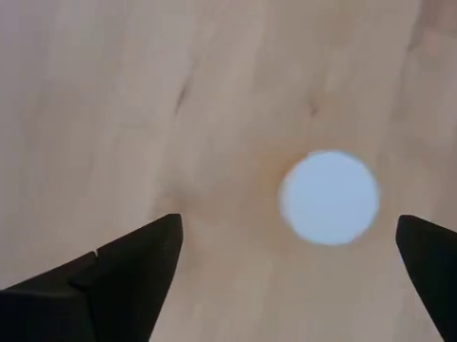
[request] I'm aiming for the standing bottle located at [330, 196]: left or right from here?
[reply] Right
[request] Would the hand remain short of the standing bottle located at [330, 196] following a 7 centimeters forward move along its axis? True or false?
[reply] False
